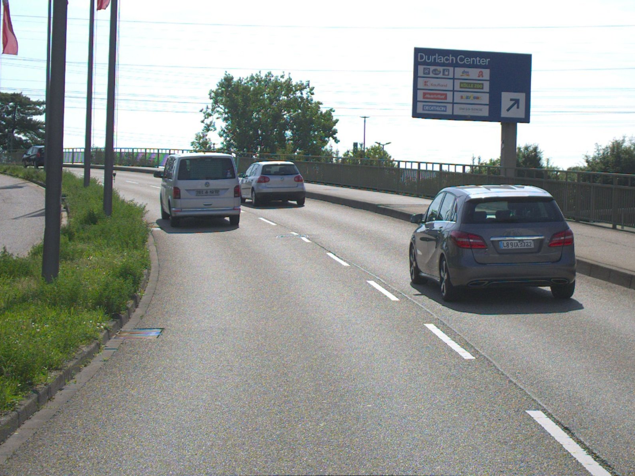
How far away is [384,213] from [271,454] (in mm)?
31947

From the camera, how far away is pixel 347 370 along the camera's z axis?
39.8 feet

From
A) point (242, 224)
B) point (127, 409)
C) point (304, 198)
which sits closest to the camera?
point (127, 409)

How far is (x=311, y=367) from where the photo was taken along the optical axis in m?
12.1

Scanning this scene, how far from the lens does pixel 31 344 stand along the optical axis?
1019 centimetres

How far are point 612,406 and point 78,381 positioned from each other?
14.4 ft

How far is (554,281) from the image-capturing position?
1701 cm

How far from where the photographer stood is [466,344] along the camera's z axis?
554 inches

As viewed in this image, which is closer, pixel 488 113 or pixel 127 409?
pixel 127 409

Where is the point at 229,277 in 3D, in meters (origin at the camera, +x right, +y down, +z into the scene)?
(-1.46, 0.65, 22.59)

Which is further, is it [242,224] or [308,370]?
[242,224]

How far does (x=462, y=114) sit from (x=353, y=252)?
12562 mm

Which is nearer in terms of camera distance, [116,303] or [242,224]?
[116,303]

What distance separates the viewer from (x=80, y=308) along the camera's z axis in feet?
47.8

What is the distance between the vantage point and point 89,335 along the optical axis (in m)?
12.6

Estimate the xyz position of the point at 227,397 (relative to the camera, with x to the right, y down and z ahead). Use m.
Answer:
(-0.69, 1.22, 10.46)

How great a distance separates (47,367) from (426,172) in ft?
125

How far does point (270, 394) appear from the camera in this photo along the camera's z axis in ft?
35.1

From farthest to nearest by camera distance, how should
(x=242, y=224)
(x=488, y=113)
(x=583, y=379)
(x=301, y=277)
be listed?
(x=488, y=113) > (x=242, y=224) > (x=301, y=277) > (x=583, y=379)

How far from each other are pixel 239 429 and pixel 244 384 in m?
2.03

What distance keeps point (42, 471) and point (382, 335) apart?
7.42 m

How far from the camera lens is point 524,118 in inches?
1550

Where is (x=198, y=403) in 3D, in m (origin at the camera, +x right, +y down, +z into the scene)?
(-0.89, 1.23, 10.17)
